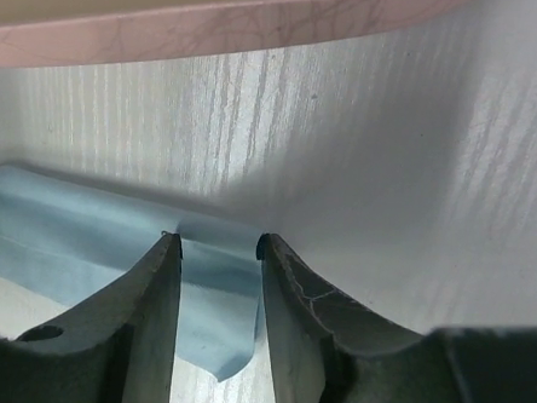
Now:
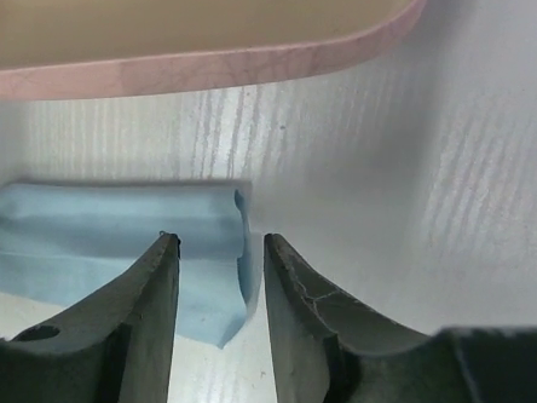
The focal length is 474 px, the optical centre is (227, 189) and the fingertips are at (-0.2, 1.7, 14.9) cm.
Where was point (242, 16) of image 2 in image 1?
out of view
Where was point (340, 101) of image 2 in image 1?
[386, 65]
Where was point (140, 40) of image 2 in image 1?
out of view
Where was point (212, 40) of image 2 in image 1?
out of view
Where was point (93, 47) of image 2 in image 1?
[88, 2]
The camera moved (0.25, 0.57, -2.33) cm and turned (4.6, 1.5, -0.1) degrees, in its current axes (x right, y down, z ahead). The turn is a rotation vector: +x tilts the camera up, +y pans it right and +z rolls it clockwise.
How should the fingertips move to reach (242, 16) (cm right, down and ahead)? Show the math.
Same point in image 1: out of view, so can't triangulate
Estimated depth ≈ 14.5 cm
Right of the camera = (x − centre x) × depth / focal length = (242 − 227) × 14.5 / 474 = 0.5 cm
Down from the camera = (y − centre y) × depth / focal length = (16 − 189) × 14.5 / 474 = -5.3 cm
Offset = (right, down, depth) − fingertips = (0.5, -5.3, 14.5) − (-0.2, 1.7, 14.9) = (0.7, -7.0, -0.4) cm
Between the fingers? no
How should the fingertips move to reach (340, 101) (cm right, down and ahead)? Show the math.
Same point in image 1: (386, 65)
Lens distortion: small
Without the rotation = (386, 65) rotated by (-4.6, -1.5, 0.1) degrees = (370, 106)
Parallax in x = 370 − 340 = 30 px
Pixels from centre = 370 − 227 = 143 px
Depth = (focal length × move right − pixels from centre × move ahead) / parallax = (474 × 0.25 − 143 × (-2.33)) / 30 = (118.5 − (-333.19)) / 30 = 451.69 / 30 = 15.1 cm
Right of the camera = (x − centre x) × depth / focal length = (340 − 227) × 15.1 / 474 = 3.6 cm
Down from the camera = (y − centre y) × depth / focal length = (101 − 189) × 15.1 / 474 = -2.8 cm
Offset = (right, down, depth) − fingertips = (3.6, -2.8, 15.1) − (-0.2, 1.7, 14.9) = (3.8, -4.5, 0.2) cm
Between the fingers? no
